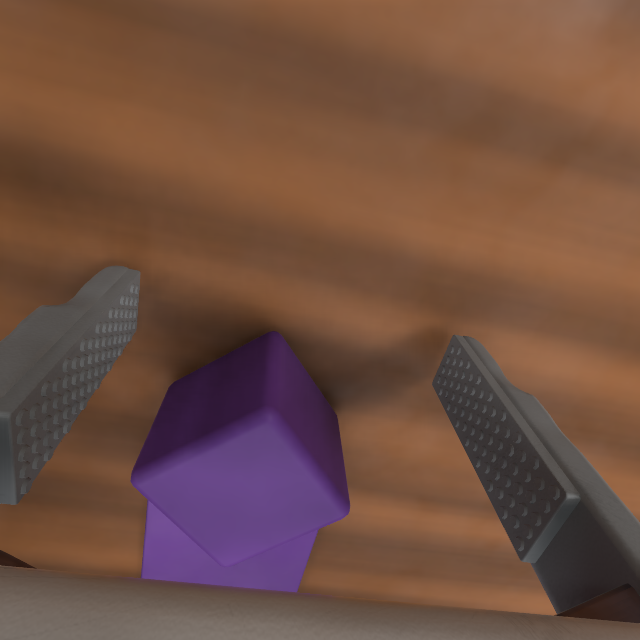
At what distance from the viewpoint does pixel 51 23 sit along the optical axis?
0.373ft

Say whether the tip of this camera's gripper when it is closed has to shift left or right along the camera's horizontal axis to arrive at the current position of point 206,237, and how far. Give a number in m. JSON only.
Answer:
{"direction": "left", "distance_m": 0.030}

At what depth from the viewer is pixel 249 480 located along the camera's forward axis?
0.406ft

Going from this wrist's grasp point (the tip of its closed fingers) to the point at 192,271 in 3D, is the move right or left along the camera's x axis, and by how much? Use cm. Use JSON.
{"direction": "left", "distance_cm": 3.6}

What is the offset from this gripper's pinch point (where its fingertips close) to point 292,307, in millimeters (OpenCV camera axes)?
(-3, -9, 9)

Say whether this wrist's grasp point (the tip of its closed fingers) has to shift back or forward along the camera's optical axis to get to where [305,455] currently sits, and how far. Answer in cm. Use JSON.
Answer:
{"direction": "back", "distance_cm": 2.3}

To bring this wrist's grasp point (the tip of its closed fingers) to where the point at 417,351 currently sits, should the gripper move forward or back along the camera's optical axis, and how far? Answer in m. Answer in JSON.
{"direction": "forward", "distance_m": 0.020}

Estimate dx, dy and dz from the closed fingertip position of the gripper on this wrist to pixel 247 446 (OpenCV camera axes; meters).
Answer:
(-0.013, 0.030, -0.028)

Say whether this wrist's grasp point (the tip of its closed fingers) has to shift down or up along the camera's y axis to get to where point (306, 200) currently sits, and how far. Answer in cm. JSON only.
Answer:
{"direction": "up", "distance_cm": 4.3}

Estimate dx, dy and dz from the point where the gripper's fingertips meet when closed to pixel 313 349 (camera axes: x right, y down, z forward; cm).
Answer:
(0.5, 0.7, 1.7)

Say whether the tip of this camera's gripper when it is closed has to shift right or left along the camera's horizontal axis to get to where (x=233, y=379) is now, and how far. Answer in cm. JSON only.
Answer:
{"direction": "left", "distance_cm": 2.1}

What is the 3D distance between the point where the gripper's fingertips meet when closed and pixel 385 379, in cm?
4.6

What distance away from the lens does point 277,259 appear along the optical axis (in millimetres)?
146

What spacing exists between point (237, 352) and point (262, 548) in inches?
2.54

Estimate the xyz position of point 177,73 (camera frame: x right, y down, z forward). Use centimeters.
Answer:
(-4.0, -6.9, 12.0)

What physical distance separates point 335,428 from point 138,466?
2.73 inches

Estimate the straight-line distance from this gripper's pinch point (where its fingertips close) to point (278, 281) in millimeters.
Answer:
20

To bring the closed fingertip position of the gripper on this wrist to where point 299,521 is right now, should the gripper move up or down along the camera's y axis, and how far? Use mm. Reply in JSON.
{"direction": "down", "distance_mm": 58}

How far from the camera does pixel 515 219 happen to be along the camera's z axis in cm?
14.5

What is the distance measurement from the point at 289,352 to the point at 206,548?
0.07m
